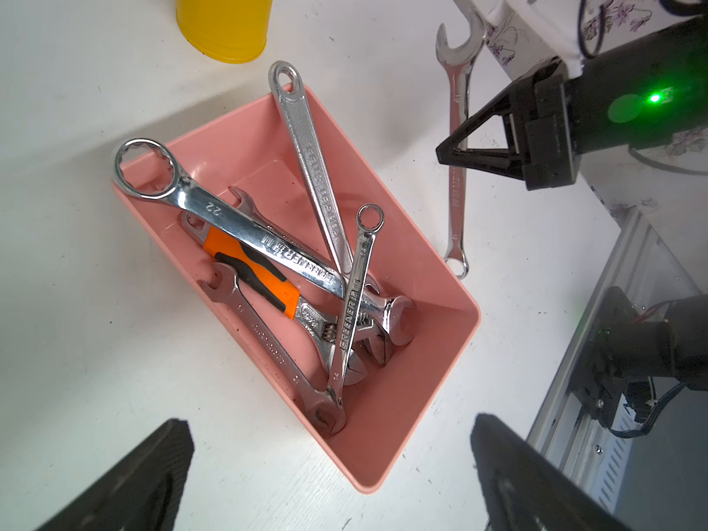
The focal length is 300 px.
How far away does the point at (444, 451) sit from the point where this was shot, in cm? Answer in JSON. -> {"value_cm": 30.1}
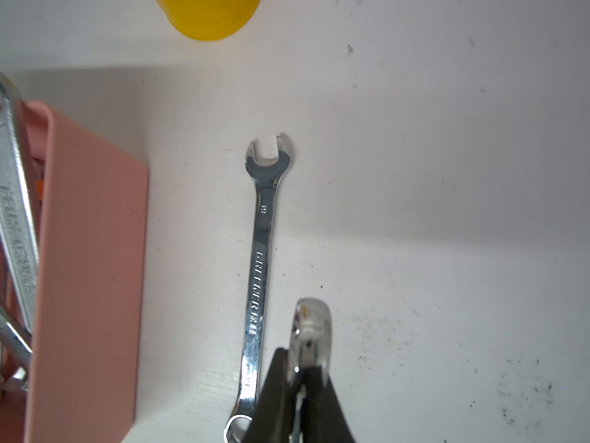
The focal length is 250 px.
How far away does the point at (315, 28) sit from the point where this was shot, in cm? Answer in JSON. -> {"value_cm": 21.1}
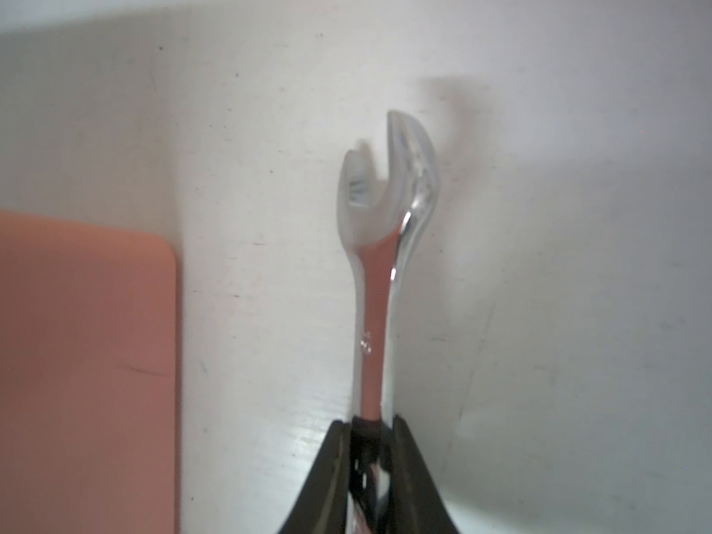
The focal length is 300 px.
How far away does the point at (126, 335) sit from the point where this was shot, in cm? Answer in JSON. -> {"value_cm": 9.5}
